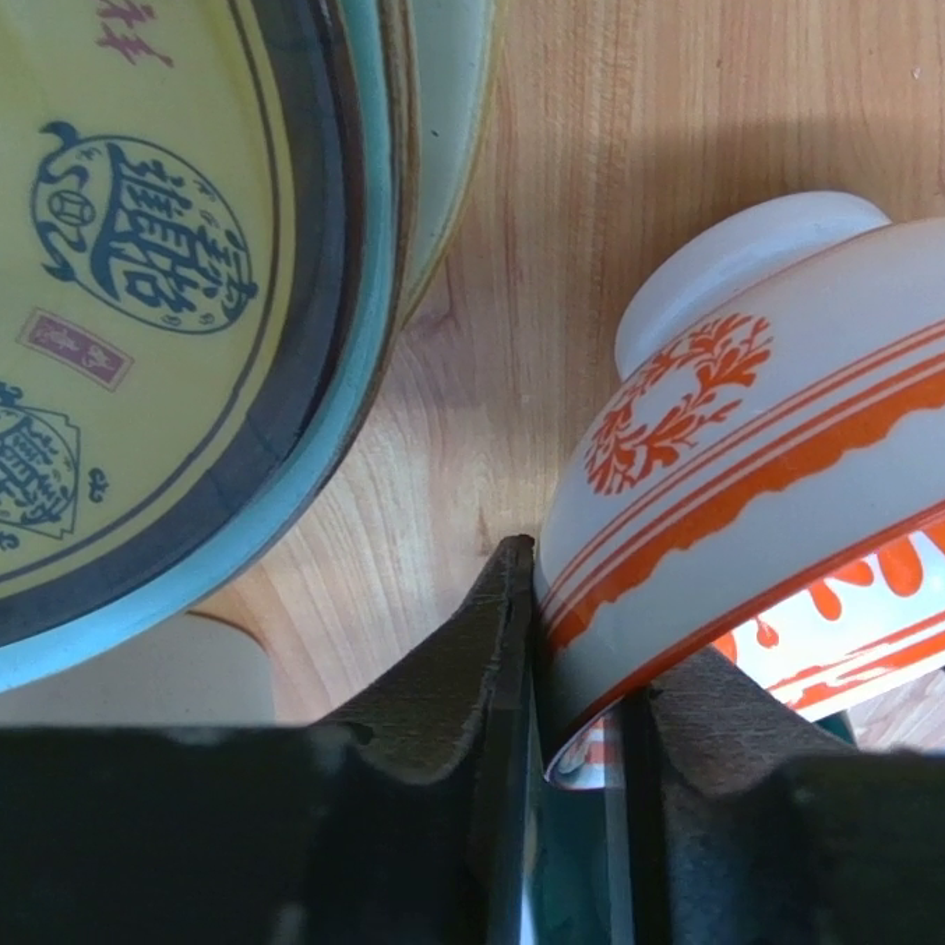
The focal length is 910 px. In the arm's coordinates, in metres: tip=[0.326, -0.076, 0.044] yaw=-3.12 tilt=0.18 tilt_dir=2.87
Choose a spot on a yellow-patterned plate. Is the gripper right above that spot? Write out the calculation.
Yellow-patterned plate: pixel (36, 242)
Where the gripper would land: (544, 399)
Gap right in the picture ≈ -0.054 m
Gap up in the picture ≈ 0.070 m
Picture right, in the arm's axes = (cos(yaw), sin(yaw)) = (cos(-3.12), sin(-3.12)) = (-1.000, -0.022)
Picture up, in the arm's axes = (-sin(yaw), cos(yaw)) = (0.022, -1.000)
Move = gap right · picture right + gap up · picture up = -0.054 · (-1.000, -0.022) + 0.070 · (0.022, -1.000) = (0.056, -0.069) m
New position = tip + move = (0.326, -0.076) + (0.056, -0.069) = (0.382, -0.145) m
Length of the move = √(0.056² + (-0.069)²) = 0.089 m
Lined up (within 0.02 m)? 0.089 ≥ 0.02, so no
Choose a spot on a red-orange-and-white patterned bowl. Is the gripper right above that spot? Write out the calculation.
Red-orange-and-white patterned bowl: pixel (941, 409)
Where the gripper would land: (544, 399)
Gap right in the picture ≈ 0.028 m
Gap up in the picture ≈ 0.069 m
Picture right, in the arm's axes = (cos(yaw), sin(yaw)) = (cos(-3.12), sin(-3.12)) = (-1.000, -0.022)
Picture up, in the arm's axes = (-sin(yaw), cos(yaw)) = (0.022, -1.000)
Move = gap right · picture right + gap up · picture up = 0.028 · (-1.000, -0.022) + 0.069 · (0.022, -1.000) = (-0.026, -0.070) m
New position = tip + move = (0.326, -0.076) + (-0.026, -0.070) = (0.300, -0.146) m
Length of the move = √((-0.026)² + (-0.070)²) = 0.075 m
Lined up (within 0.02 m)? 0.075 ≥ 0.02, so no
